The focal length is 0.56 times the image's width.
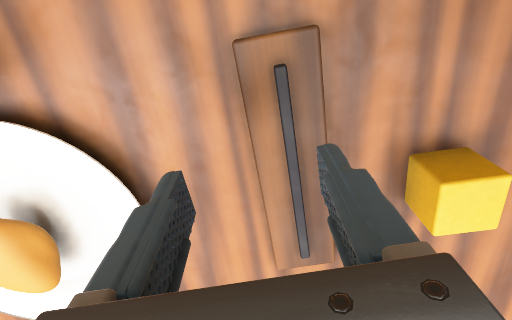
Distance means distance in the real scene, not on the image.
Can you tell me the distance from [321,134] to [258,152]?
5.1 centimetres

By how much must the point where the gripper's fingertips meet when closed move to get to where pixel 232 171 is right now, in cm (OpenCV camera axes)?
(-1.9, -0.1, 10.1)

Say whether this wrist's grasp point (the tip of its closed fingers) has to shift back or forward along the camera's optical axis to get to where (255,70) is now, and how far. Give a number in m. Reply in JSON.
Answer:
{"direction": "forward", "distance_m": 0.050}

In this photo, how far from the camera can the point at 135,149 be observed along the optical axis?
24.3cm

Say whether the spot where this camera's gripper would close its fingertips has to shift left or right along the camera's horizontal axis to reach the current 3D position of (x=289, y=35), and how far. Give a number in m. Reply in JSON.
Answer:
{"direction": "right", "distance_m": 0.024}

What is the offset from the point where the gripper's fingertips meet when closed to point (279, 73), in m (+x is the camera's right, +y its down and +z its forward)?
(0.018, -0.070, 0.044)

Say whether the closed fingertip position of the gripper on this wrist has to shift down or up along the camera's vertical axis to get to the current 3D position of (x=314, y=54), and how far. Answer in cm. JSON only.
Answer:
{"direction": "up", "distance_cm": 8.3}

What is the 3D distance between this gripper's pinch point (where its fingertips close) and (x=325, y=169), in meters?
0.04

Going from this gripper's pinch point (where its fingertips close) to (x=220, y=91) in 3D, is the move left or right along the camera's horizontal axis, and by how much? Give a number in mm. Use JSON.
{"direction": "left", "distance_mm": 25}

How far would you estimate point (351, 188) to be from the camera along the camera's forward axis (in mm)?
105

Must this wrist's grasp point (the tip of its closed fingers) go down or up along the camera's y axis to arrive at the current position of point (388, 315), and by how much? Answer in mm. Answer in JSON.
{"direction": "down", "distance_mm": 17}

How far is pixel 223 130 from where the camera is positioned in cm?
23.6

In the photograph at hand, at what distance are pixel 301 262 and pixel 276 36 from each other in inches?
8.26

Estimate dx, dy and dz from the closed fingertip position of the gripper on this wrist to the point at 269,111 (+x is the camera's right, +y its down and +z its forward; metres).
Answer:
(0.012, -0.047, 0.064)

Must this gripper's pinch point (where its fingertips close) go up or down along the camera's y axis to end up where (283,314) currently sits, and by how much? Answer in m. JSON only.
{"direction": "down", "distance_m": 0.019}

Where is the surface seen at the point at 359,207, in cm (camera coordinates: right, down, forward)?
(3.4, 1.6, 9.5)

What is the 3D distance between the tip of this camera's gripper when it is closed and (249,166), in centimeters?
9.9

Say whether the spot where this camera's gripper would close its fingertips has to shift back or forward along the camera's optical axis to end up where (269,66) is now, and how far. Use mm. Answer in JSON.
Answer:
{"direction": "forward", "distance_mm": 49}

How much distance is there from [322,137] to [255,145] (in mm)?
53

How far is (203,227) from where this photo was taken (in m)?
0.28
